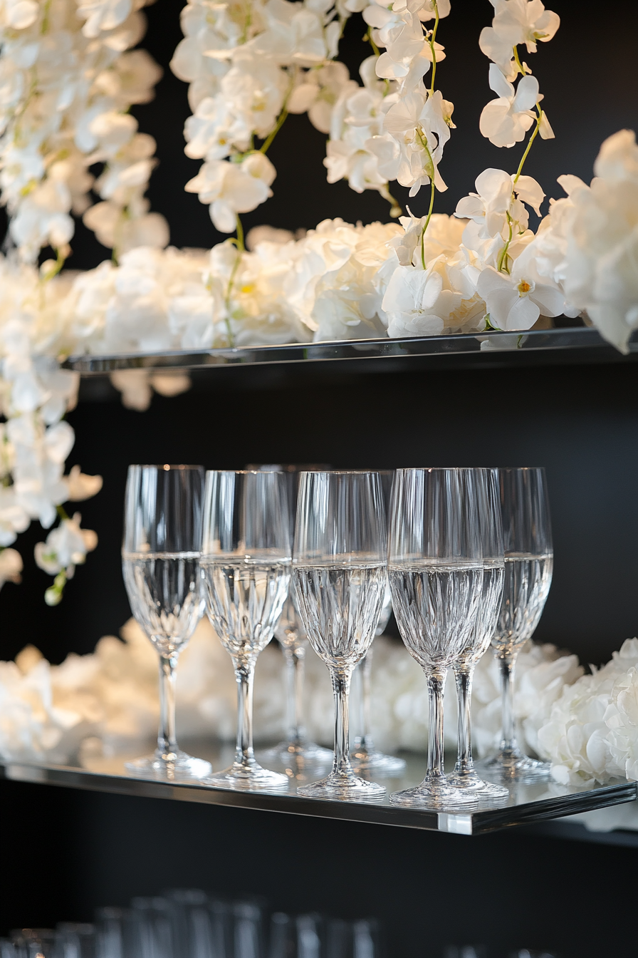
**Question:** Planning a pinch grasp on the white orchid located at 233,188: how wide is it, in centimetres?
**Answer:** Around 5.8 centimetres, I'd say.

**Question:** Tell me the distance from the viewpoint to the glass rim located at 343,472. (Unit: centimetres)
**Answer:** Depth: 116.1 centimetres.

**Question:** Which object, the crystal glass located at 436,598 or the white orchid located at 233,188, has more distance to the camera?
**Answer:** The white orchid is further away.

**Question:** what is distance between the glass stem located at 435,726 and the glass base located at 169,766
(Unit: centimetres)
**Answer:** approx 22.6 centimetres

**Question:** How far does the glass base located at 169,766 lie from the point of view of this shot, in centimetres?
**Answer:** Estimated at 129.0 centimetres.

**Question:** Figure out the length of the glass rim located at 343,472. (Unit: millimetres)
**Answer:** 60 millimetres.

